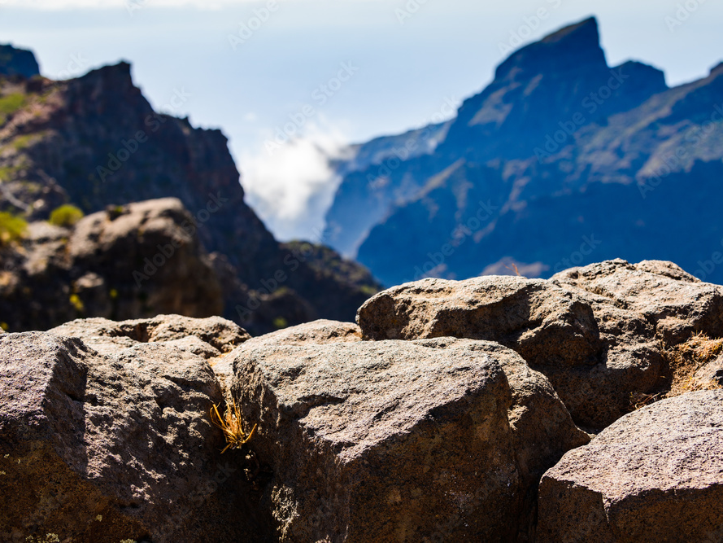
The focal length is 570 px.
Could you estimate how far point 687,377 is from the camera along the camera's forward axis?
16.7 feet

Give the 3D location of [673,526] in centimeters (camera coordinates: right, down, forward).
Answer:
(190, 155, 347)

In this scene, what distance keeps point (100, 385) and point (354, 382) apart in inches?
73.9

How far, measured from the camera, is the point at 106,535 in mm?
3686

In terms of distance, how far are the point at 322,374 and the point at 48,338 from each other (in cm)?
200

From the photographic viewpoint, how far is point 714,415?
402cm

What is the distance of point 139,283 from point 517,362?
131 ft

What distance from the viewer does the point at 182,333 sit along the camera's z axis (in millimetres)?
6654

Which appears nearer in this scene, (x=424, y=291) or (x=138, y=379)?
(x=138, y=379)

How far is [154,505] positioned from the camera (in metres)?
3.87

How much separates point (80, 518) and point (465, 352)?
111 inches

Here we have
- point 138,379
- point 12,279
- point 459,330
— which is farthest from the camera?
point 12,279

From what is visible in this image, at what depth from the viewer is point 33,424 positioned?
3.50m

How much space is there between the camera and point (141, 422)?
4.18m

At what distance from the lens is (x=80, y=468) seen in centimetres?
361

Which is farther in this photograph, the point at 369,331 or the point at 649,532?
the point at 369,331

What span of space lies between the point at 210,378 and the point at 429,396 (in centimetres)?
212

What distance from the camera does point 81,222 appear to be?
4408 cm

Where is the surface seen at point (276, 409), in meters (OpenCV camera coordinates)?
(-0.62, 1.01, 4.16)

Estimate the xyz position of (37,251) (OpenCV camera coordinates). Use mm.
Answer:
(-22279, -1336, 38888)

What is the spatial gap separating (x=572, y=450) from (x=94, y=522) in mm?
3262

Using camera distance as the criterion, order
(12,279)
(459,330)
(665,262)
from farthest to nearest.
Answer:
(12,279) → (665,262) → (459,330)

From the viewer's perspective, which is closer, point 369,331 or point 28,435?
point 28,435
